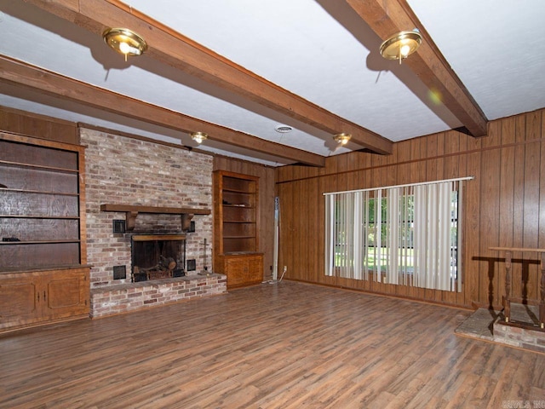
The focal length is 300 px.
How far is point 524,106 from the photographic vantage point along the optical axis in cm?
399

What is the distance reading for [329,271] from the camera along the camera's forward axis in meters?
6.50

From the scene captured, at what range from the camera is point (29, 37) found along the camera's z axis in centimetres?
245

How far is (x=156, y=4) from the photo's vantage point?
208cm

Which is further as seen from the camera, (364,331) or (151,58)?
(364,331)

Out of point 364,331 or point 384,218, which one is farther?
point 384,218

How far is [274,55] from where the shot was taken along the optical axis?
2.73 metres

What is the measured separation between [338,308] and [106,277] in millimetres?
3738

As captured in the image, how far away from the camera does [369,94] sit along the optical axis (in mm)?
3521

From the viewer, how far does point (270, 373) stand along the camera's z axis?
2668 mm

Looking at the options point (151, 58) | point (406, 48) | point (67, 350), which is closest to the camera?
point (406, 48)

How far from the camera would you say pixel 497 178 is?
445cm

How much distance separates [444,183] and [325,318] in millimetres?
2927

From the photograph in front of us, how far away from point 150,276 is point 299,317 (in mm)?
2768

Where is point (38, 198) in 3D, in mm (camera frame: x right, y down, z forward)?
(-3416, -93, 4355)

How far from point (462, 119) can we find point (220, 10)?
10.8 feet

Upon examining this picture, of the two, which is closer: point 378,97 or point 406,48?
point 406,48

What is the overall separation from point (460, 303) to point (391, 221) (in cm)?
167

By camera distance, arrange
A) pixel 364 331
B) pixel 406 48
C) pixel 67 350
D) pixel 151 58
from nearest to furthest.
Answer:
pixel 406 48 → pixel 151 58 → pixel 67 350 → pixel 364 331

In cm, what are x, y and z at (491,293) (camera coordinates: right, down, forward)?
(328, 133, 445)

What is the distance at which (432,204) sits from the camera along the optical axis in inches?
197

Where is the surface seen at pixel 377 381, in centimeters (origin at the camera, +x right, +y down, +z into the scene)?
(90, 151, 254)

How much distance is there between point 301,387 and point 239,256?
398 centimetres
